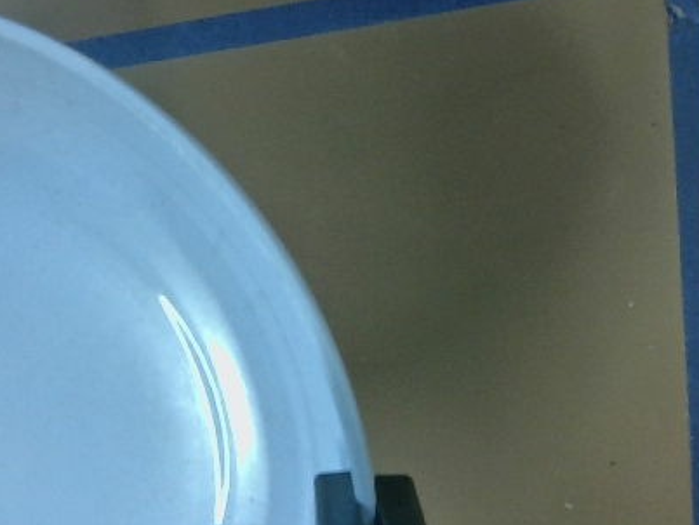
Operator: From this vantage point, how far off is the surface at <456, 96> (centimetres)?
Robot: Estimated at 23.6cm.
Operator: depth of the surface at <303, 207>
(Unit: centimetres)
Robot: 24.6cm.
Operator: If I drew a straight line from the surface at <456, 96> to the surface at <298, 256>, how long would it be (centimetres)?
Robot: About 6.8cm apart.
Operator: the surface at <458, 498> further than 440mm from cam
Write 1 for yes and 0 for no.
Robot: 0
